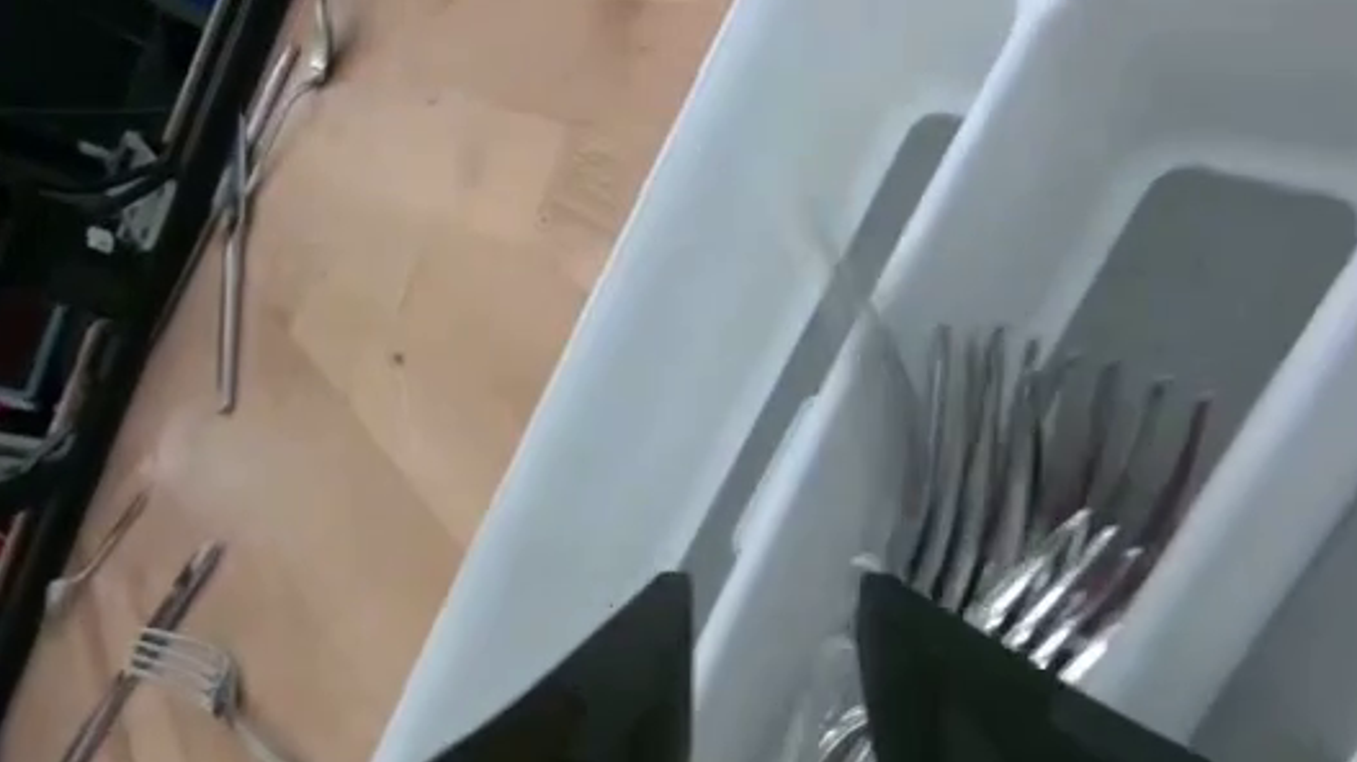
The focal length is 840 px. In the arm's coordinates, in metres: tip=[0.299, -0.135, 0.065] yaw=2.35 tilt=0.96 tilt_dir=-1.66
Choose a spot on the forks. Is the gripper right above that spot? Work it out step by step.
Forks: at (1031, 482)
Going straight down, the gripper lands at: (974, 633)
Gap right in the picture ≈ 0.013 m
Gap up in the picture ≈ 0.025 m
Picture right, in the arm's axes = (cos(yaw), sin(yaw)) = (cos(2.35), sin(2.35)) = (-0.703, 0.711)
Picture up, in the arm's axes = (-sin(yaw), cos(yaw)) = (-0.711, -0.703)
Move = gap right * picture right + gap up * picture up = 0.013 * (-0.703, 0.711) + 0.025 * (-0.711, -0.703) = (-0.027, -0.008) m
Target = tip + move = (0.299, -0.135) + (-0.027, -0.008) = (0.272, -0.143) m
Distance to move = sqrt((-0.027)^2 + (-0.008)^2) = 0.028 m
Lined up (within 0.02 m)? 0.028 >= 0.02, so no
